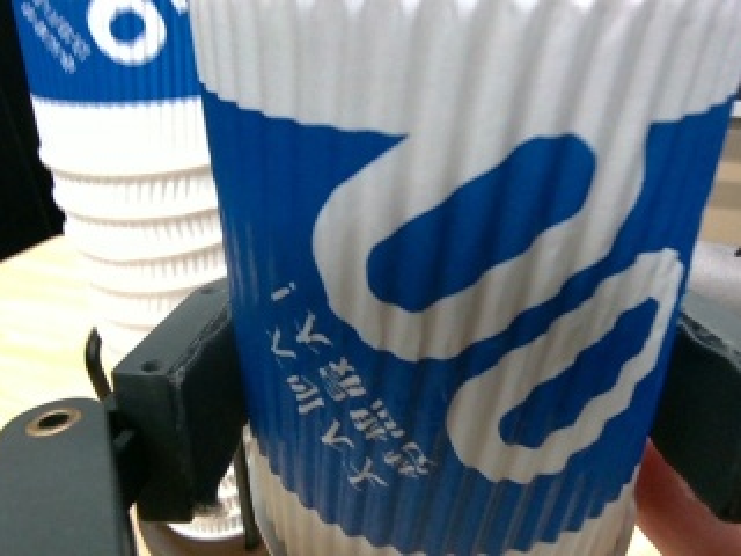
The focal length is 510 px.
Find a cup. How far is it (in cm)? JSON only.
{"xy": [464, 288], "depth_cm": 5.0}
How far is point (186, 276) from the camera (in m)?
0.194
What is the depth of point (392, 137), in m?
0.044
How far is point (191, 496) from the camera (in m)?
0.067
